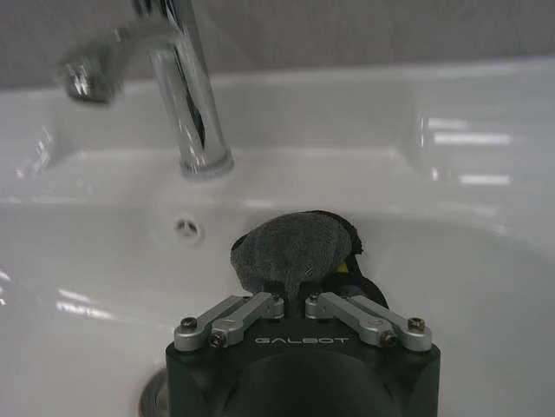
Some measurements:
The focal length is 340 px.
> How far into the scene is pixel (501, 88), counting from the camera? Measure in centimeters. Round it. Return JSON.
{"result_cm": 27}
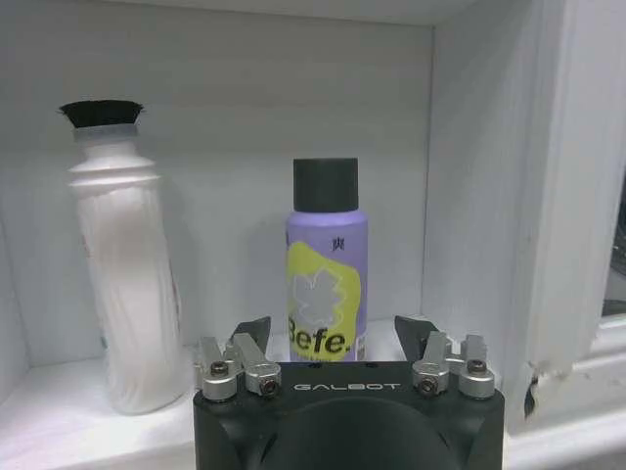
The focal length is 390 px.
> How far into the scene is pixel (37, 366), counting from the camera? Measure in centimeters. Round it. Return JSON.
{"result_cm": 23}
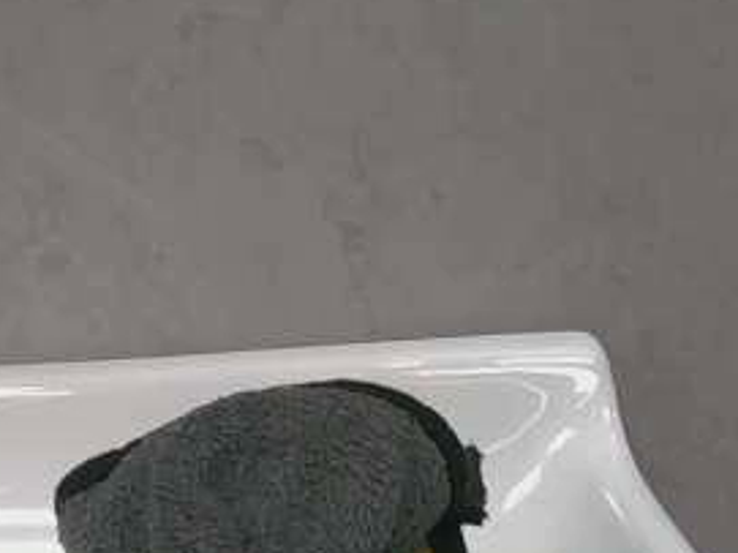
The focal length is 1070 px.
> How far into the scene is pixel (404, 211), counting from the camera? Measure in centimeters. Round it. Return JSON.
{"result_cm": 37}
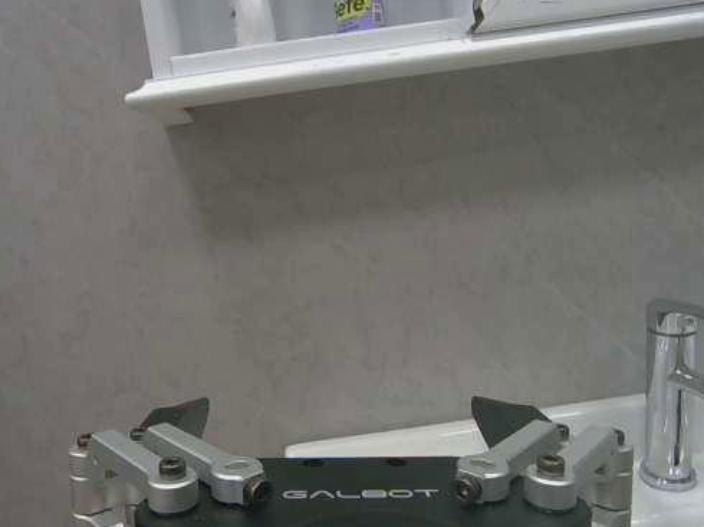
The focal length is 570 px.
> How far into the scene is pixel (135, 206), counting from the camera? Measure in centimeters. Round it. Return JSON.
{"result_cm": 59}
